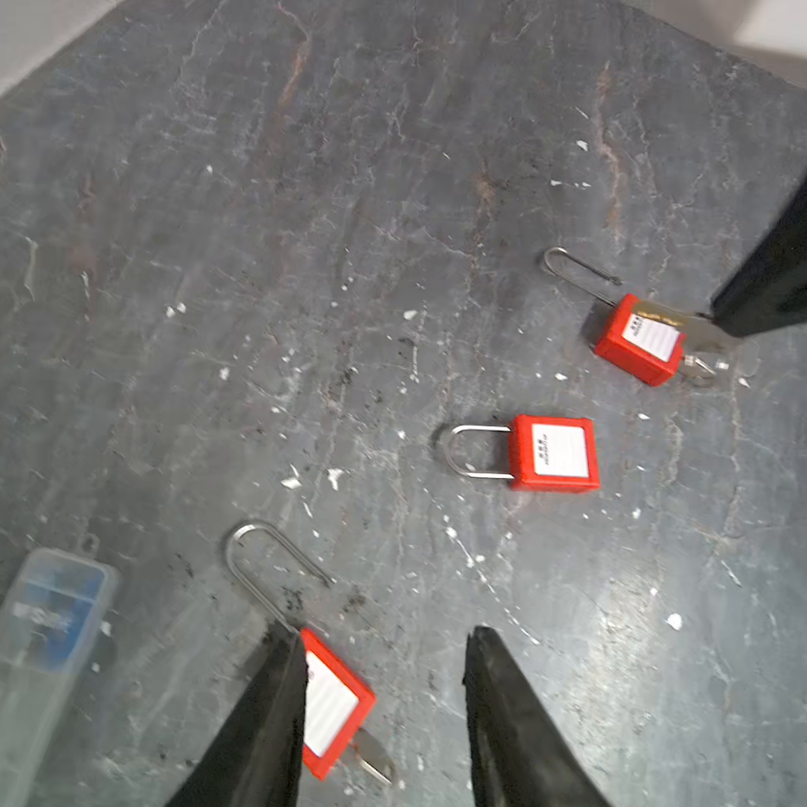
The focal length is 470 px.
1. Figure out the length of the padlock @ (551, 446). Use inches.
3.4 inches.
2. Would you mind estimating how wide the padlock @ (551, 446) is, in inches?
1.6 inches.
